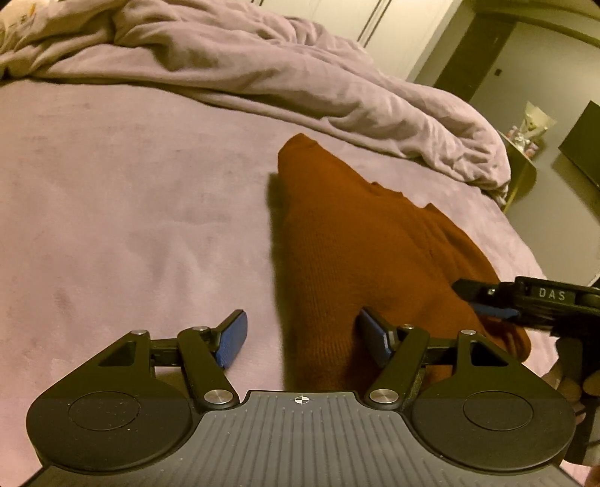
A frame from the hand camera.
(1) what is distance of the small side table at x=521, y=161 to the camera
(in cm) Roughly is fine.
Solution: approximately 170 cm
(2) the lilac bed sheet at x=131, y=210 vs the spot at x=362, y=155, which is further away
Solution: the spot at x=362, y=155
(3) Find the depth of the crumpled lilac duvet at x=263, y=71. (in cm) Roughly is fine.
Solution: approximately 40 cm
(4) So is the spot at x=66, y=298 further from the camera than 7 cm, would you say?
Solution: yes
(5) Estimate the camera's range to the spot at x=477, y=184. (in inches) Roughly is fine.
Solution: approximately 25 in
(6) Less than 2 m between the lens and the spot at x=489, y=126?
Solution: yes
